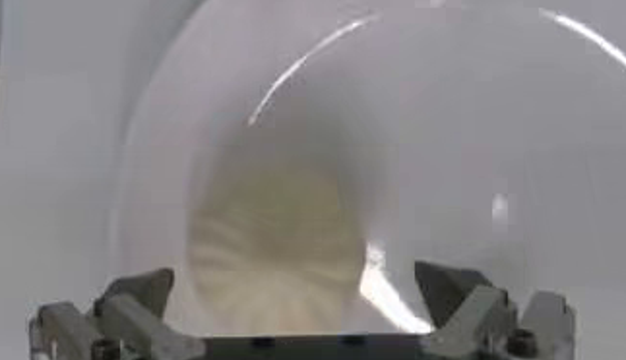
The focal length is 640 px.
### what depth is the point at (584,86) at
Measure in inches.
Roughly 11.8 in.

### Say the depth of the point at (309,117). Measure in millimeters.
Roughly 302 mm from the viewpoint.

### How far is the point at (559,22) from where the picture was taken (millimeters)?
The camera is 296 mm from the point at (559,22).

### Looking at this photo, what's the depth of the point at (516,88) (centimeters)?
It's 30.2 cm away.

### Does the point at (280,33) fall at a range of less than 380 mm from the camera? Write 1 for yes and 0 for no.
1

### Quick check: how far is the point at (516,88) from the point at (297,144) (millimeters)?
Close to 106 mm.

